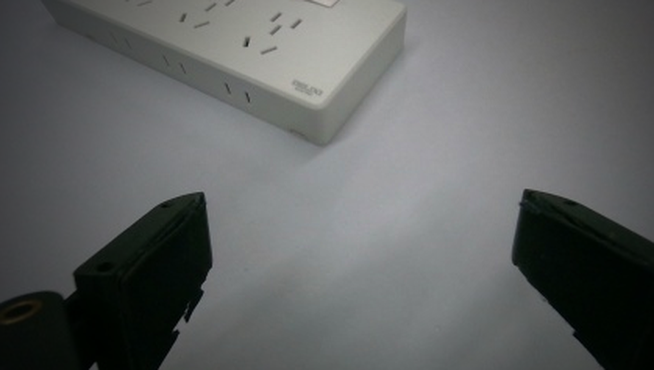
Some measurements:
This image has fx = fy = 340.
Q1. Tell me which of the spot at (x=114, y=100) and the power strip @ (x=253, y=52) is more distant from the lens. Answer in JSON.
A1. {"answer": "spot at (x=114, y=100)"}

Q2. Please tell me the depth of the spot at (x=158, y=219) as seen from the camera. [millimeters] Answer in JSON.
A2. {"answer_mm": 75}

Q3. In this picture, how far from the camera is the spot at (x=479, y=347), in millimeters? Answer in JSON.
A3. {"answer_mm": 112}

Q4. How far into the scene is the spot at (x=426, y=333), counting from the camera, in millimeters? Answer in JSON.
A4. {"answer_mm": 116}

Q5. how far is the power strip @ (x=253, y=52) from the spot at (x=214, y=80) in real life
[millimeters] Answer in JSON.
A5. {"answer_mm": 25}

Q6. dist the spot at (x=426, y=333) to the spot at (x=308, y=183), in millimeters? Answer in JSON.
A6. {"answer_mm": 75}

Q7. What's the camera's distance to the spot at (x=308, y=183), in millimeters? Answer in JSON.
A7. {"answer_mm": 149}

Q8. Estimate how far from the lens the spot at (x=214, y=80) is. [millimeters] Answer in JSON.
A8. {"answer_mm": 167}

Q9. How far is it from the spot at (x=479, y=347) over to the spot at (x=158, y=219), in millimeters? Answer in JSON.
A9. {"answer_mm": 107}

